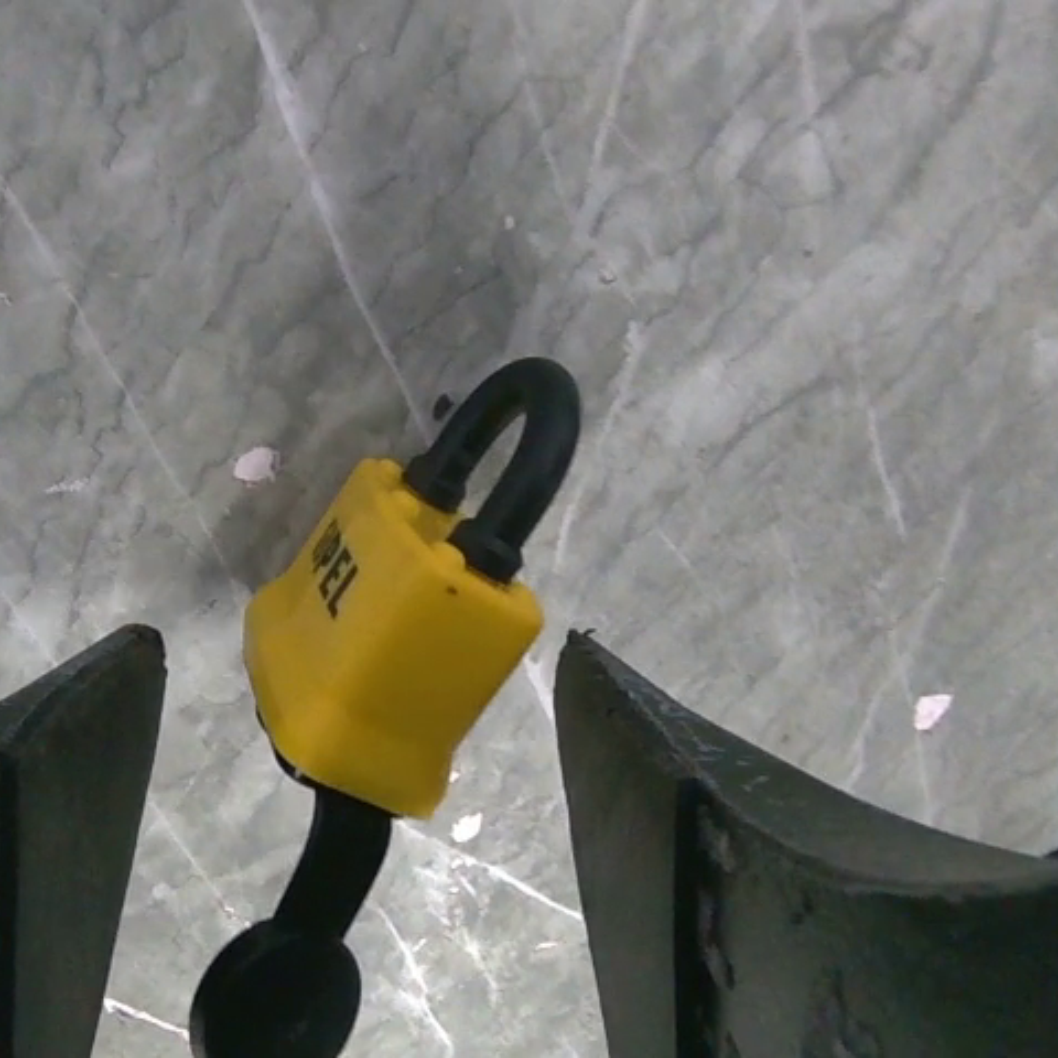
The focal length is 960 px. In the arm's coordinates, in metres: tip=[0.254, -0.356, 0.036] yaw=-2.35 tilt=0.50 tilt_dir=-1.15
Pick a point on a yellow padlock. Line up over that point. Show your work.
Yellow padlock: at (393, 638)
Spot straight below the gripper: (357, 646)
Error right in the picture ≈ 0.002 m
Error up in the picture ≈ 0.016 m
Picture right, in the arm's axes = (cos(yaw), sin(yaw)) = (cos(-2.35), sin(-2.35)) = (-0.703, -0.711)
Picture up, in the arm's axes = (-sin(yaw), cos(yaw)) = (0.711, -0.703)
Move = error right × picture right + error up × picture up = 0.002 × (-0.703, -0.711) + 0.016 × (0.711, -0.703) = (0.010, -0.013) m
New position = tip + move = (0.254, -0.356) + (0.010, -0.013) = (0.264, -0.369) m
Length of the move = √(0.010² + (-0.013)²) = 0.016 m
Lined up before moving (within 0.02 m)? 0.016 < 0.02, so yes
